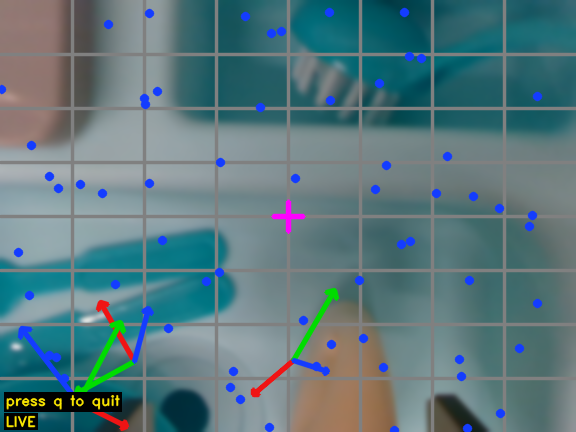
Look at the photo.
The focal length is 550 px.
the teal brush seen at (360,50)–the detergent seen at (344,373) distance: 7.7 centimetres
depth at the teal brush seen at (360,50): 13.0 centimetres
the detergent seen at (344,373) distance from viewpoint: 13.4 centimetres
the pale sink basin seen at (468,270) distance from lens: 18.4 centimetres
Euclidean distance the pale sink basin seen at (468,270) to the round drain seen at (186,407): 11.0 centimetres
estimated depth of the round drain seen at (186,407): 19.8 centimetres
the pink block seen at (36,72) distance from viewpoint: 11.1 centimetres
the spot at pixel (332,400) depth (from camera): 12.9 centimetres
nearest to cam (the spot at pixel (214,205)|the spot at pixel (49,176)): the spot at pixel (49,176)
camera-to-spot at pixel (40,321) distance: 19.5 centimetres
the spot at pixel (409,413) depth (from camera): 19.6 centimetres
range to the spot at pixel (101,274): 19.2 centimetres
